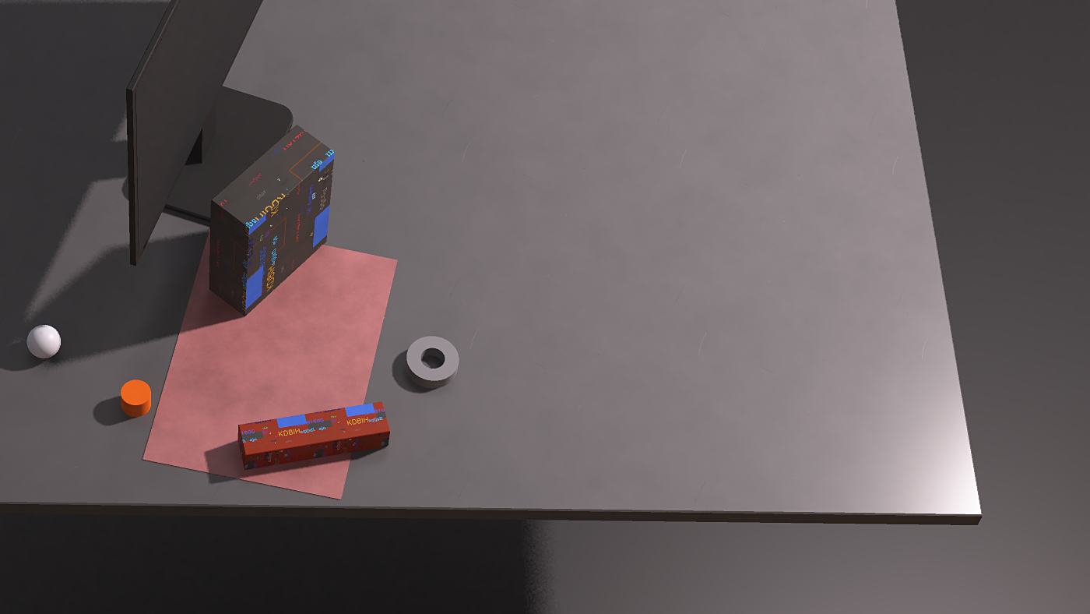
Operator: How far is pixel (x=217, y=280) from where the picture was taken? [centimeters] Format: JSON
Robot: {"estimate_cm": 326}
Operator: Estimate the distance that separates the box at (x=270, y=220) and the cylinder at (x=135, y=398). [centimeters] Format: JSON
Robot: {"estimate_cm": 28}
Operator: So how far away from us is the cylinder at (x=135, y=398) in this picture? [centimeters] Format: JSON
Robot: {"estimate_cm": 316}
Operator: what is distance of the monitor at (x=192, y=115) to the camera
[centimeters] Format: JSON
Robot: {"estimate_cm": 320}
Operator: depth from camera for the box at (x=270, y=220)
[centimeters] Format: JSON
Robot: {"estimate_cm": 316}
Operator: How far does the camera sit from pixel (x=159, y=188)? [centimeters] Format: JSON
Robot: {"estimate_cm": 314}
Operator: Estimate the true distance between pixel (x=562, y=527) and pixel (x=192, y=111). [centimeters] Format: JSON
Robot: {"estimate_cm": 131}
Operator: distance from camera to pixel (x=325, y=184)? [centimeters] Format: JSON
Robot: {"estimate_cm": 324}
